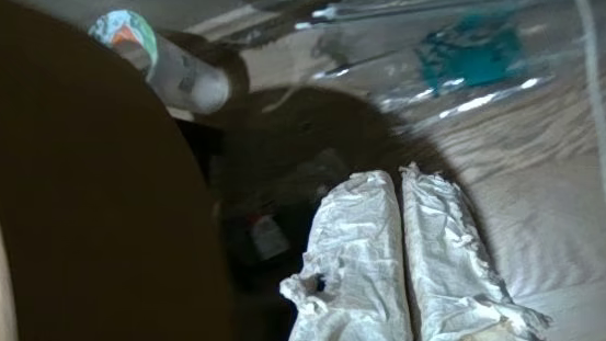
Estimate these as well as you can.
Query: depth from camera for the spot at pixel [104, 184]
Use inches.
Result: 12.3 in.
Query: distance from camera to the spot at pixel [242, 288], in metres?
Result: 0.864 m.
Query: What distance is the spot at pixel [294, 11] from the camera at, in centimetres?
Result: 86.6 cm.
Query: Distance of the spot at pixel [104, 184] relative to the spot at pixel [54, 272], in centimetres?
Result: 5.6 cm.
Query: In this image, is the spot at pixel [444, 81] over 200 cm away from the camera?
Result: No.
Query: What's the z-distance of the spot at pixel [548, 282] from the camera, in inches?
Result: 30.3 in.
